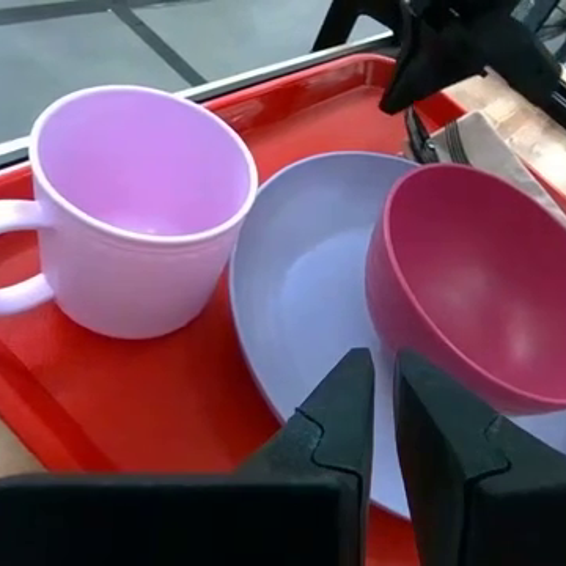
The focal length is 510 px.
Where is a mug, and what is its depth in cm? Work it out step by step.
Location: (143, 170)
Opposite edges: (78, 323), (118, 86)
Size in the image = sqrt((118 - 78)^2 + (323 - 86)^2) = 240 px
Physical size ≈ 10.7 cm
Distance from the camera = focal length * physical size / size in the image = 510 * 10.7 / 240 = 22.7 cm
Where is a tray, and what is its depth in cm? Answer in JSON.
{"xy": [151, 406], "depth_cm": 24.3}
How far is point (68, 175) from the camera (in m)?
0.22
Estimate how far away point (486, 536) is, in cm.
6.1
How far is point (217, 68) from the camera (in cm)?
182.6
